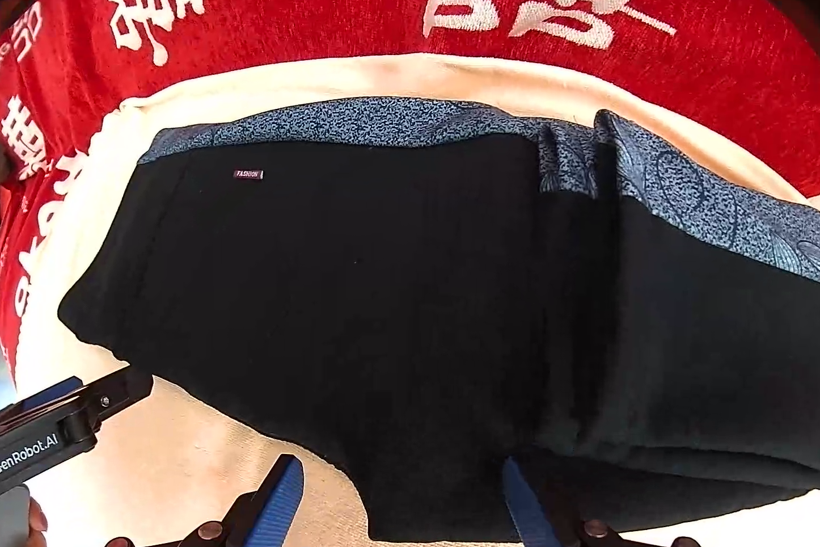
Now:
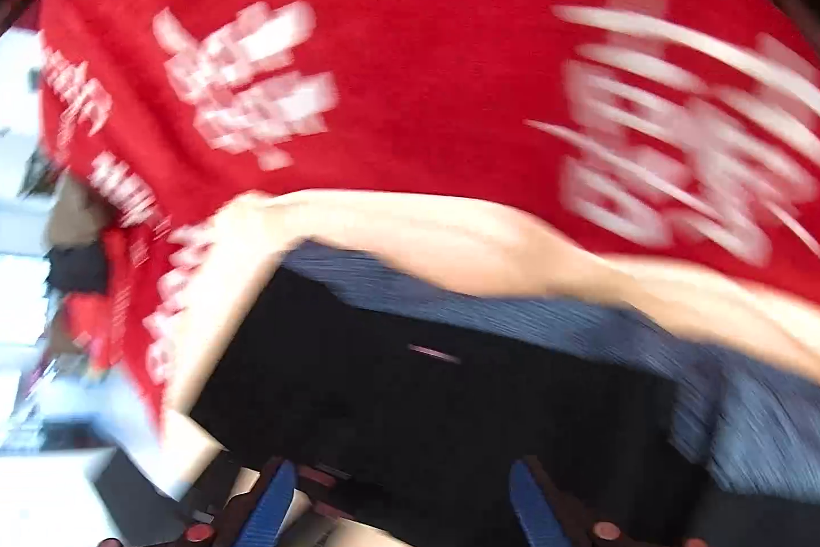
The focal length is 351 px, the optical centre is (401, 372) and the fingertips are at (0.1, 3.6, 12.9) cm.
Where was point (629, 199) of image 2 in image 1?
[472, 1]
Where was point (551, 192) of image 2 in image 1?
[397, 22]
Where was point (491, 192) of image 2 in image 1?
[345, 44]
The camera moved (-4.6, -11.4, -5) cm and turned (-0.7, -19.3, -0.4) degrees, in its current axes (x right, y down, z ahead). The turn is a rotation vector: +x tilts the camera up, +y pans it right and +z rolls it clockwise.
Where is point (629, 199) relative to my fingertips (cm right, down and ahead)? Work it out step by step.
Match in image 1: (472, 1)
Lens distortion: too large to triangulate
Estimated depth ~ 14.6 cm
Right of the camera ~ 12.6 cm
Down from the camera ~ -9.6 cm
Offset = (right, down, depth) - fingertips = (12.6, -9.6, 14.6) - (0.1, 3.6, 12.9) = (12.5, -13.2, 1.7) cm
Between the fingers? no
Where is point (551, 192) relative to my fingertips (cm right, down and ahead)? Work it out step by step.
Match in image 1: (397, 22)
Lens distortion: too large to triangulate
Estimated depth ~ 18.7 cm
Right of the camera ~ 9.5 cm
Down from the camera ~ -11.5 cm
Offset = (right, down, depth) - fingertips = (9.5, -11.5, 18.7) - (0.1, 3.6, 12.9) = (9.4, -15.1, 5.8) cm
Between the fingers? no
